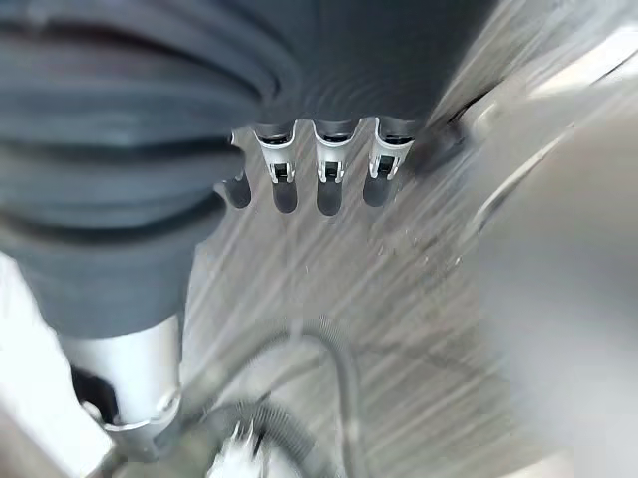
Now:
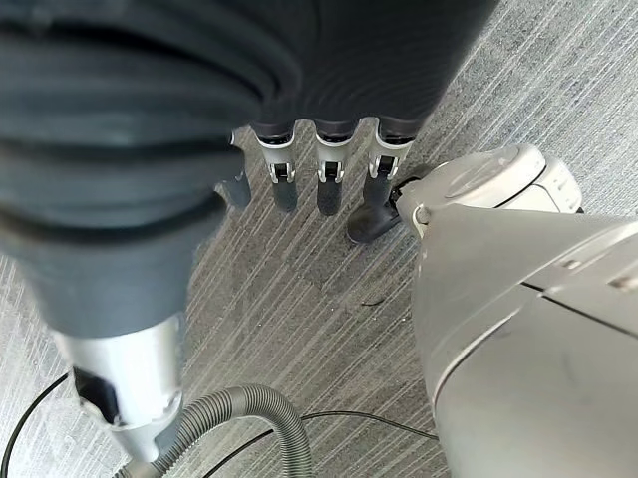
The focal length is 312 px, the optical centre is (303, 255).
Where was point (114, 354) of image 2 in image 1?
on the gripper
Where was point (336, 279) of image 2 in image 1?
[387, 220]
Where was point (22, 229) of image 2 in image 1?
on the gripper
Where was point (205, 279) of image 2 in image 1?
[255, 221]
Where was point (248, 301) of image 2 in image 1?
[296, 243]
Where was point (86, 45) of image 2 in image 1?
on the gripper
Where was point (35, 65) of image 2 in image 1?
on the gripper
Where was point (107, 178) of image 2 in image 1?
on the gripper
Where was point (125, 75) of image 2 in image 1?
on the gripper
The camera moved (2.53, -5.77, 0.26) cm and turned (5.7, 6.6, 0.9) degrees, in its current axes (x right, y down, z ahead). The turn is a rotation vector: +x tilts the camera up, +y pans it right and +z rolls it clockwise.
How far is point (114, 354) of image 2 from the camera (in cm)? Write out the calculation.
Match in image 1: it moves with the camera, so can't triangulate
Estimated depth ≈ 6.1 cm
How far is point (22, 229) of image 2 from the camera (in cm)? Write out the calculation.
Match in image 1: it moves with the camera, so can't triangulate
Estimated depth ≈ 4.5 cm
